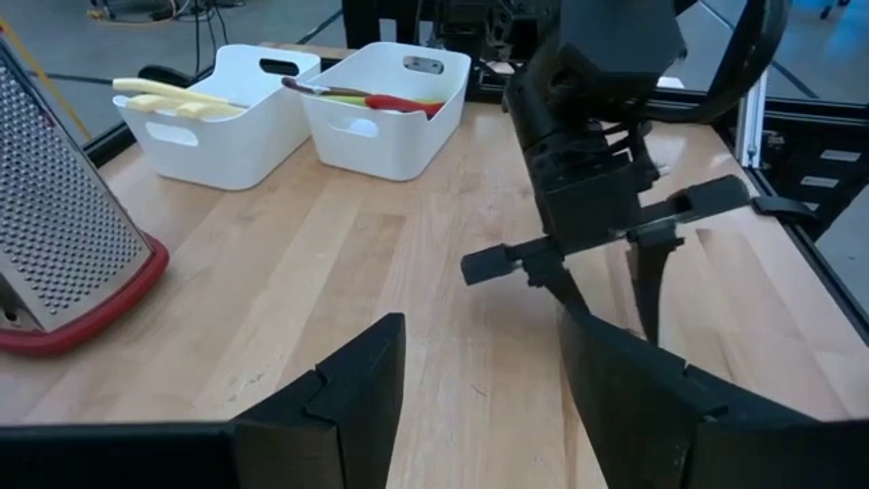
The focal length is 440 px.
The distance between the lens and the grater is 29 cm.
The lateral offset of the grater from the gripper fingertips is 24 cm to the left.
